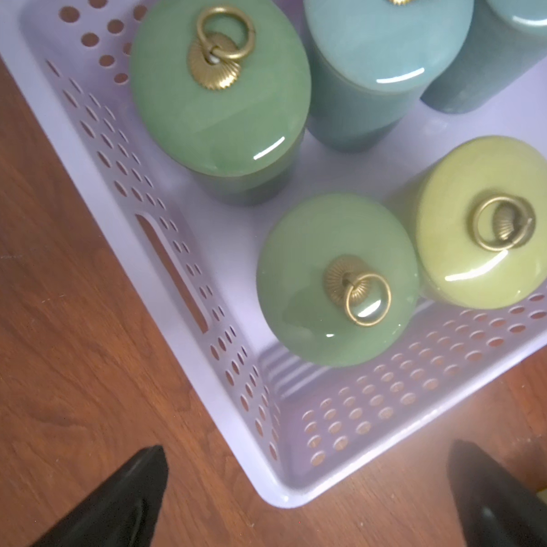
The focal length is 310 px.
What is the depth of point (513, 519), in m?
0.069
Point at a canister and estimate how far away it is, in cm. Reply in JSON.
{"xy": [221, 74], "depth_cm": 12.9}
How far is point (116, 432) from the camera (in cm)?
22.3
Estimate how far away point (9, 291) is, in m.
0.212
